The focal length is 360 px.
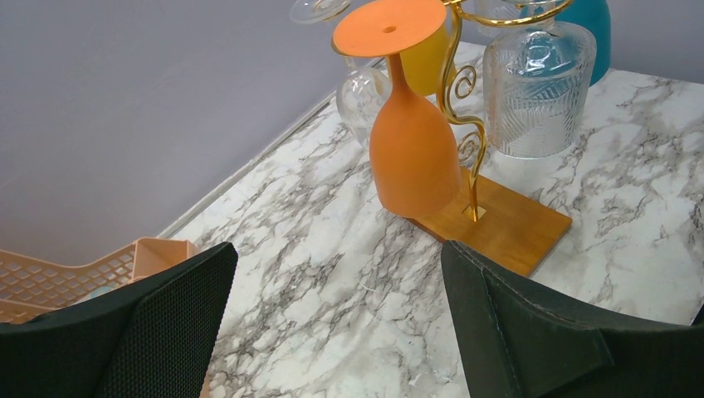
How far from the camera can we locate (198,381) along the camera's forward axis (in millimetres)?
114

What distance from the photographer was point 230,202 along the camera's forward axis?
0.720 m

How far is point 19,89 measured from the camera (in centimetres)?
49.8

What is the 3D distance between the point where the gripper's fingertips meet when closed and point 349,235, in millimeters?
426

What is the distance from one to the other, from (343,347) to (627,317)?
430 mm

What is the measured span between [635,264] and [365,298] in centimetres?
33.0

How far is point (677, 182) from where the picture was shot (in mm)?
462

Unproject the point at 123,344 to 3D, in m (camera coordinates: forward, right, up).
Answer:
(0.076, -0.050, -0.030)

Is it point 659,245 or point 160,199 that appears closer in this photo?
point 659,245

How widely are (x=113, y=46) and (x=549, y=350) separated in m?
0.682

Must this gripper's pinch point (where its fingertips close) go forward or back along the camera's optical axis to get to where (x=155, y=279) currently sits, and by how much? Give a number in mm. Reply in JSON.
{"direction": "back", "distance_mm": 50}

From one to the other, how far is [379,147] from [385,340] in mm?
270

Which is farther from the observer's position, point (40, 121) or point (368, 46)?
point (40, 121)

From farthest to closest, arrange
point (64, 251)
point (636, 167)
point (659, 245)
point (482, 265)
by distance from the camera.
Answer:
point (64, 251), point (636, 167), point (659, 245), point (482, 265)

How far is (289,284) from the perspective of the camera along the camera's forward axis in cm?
55.2

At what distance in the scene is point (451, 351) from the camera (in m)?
0.422

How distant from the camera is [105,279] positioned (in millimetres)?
622

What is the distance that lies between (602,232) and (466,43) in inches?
21.25

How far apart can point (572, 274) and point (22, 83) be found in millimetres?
773

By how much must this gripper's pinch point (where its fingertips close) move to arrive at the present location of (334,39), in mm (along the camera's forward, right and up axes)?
(93, -6, 130)

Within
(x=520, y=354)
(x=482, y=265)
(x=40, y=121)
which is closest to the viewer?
(x=520, y=354)

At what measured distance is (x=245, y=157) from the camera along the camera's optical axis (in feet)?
2.590

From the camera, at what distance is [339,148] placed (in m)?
0.718

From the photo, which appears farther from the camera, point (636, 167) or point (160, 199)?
point (160, 199)

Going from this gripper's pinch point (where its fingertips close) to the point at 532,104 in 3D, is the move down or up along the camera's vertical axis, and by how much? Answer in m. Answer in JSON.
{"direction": "up", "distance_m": 0.084}

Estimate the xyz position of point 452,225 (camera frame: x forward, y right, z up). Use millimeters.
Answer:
(504, 136, -32)

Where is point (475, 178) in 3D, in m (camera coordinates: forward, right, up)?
(0.454, 0.152, 0.031)
